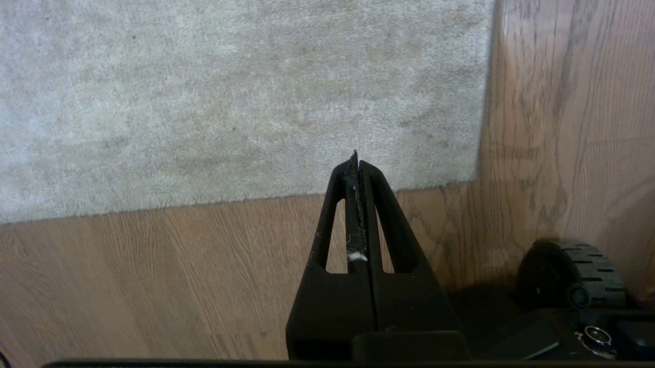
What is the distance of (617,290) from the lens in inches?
16.22

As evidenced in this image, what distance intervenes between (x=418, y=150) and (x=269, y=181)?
0.216 metres

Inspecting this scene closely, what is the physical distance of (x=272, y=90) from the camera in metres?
0.429

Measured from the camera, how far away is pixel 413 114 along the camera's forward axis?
0.432 m

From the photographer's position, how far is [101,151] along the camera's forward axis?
0.475m

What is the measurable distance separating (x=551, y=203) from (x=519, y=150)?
0.108 metres

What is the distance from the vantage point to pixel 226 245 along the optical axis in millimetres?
543

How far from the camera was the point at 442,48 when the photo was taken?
1.309 feet

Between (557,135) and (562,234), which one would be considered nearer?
(557,135)

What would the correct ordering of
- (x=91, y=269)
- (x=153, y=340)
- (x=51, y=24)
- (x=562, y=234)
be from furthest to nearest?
1. (x=153, y=340)
2. (x=91, y=269)
3. (x=562, y=234)
4. (x=51, y=24)

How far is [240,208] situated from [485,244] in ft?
1.292

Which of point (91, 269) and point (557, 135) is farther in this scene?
point (91, 269)

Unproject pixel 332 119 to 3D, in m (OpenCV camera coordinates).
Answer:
(0.007, -0.098, 0.442)

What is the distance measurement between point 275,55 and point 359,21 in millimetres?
110

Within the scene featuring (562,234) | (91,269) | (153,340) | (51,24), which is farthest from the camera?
(153,340)

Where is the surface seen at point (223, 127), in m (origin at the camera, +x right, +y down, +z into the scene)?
(-0.143, -0.089, 0.451)

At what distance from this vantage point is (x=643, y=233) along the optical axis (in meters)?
0.511

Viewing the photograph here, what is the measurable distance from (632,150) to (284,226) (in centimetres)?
51.2

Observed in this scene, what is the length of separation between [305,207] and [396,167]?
15.0 cm

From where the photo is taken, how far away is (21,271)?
60.8 centimetres

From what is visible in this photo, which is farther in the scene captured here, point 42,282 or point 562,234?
point 42,282

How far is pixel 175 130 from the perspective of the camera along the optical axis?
17.92 inches

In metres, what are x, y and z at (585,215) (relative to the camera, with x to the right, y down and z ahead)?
(0.395, 0.034, 0.502)
